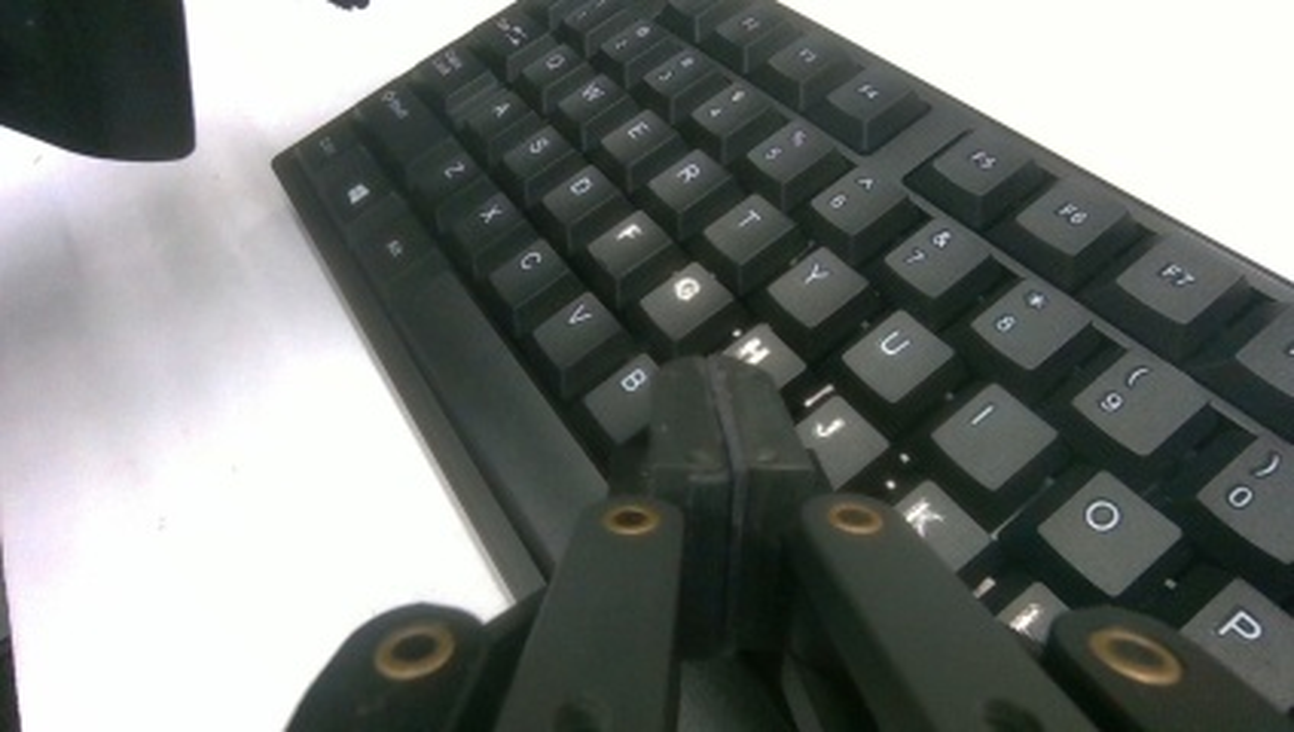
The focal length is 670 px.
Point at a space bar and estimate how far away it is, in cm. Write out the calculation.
Position in the image: (544, 480)
Opposite edges: (464, 441), (539, 394)
Size in the image = √((539 - 464)² + (441 - 394)²) = 89 px
Physical size ≈ 1.6 cm
Distance = focal length · physical size / size in the image = 670 · 1.6 / 89 = 12.0 cm
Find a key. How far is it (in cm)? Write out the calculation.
Position in the image: (901, 367)
Opposite edges: (865, 405), (934, 336)
Size in the image = √((934 - 865)² + (405 - 336)²) = 98 px
Physical size ≈ 1.6 cm
Distance = focal length · physical size / size in the image = 670 · 1.6 / 98 = 10.9 cm
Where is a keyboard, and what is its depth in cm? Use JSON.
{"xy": [648, 184], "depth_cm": 13.9}
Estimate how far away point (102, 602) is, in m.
0.138
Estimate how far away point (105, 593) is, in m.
0.139
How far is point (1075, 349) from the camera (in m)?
0.104
